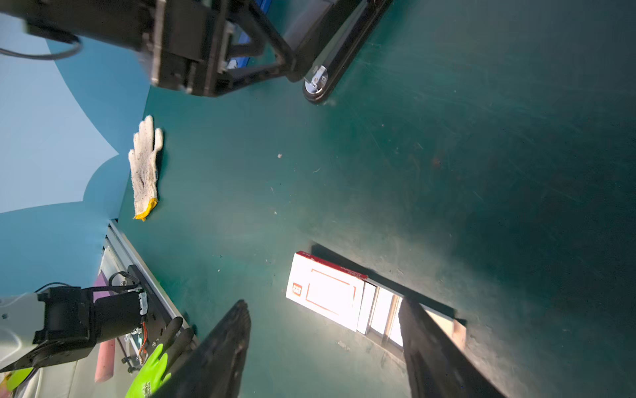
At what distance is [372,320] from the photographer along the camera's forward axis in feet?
0.576

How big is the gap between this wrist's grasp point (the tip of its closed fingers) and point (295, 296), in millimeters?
118

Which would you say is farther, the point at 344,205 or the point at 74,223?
the point at 74,223

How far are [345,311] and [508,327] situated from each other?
106 mm

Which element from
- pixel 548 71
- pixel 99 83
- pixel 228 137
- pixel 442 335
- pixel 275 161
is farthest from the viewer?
pixel 99 83

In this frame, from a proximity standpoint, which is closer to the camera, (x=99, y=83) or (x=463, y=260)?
(x=463, y=260)

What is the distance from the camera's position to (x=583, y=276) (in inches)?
4.81

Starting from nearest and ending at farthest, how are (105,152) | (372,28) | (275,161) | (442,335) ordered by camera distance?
(442,335) → (372,28) → (275,161) → (105,152)

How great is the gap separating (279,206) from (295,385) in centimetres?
16.4

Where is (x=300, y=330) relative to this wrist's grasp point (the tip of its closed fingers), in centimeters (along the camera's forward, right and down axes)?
(12.3, -1.7, 8.5)

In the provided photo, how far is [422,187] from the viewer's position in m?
0.173

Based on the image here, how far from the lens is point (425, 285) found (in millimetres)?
164

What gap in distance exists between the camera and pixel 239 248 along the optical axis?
0.284 m

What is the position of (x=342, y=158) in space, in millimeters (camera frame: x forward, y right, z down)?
(217, 22, -22)

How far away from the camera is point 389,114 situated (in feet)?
0.642

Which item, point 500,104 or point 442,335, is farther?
point 500,104

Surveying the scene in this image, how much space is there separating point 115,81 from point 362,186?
0.653 metres

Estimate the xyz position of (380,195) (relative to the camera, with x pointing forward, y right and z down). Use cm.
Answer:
(19.1, 5.2, 1.0)

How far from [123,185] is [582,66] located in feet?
2.680

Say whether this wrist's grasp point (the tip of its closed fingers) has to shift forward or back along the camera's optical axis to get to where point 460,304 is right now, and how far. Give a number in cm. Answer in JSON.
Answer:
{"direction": "forward", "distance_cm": 5.6}

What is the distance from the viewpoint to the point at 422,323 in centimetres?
7.6

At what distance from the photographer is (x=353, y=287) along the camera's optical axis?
181mm

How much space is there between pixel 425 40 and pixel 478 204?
0.428 ft

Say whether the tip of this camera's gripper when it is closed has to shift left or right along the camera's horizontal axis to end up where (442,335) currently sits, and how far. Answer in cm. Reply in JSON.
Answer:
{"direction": "right", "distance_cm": 4.0}

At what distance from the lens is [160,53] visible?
0.114 m

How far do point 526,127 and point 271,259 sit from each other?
244 mm

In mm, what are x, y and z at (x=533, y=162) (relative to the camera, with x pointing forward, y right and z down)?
(139, 134, -11)
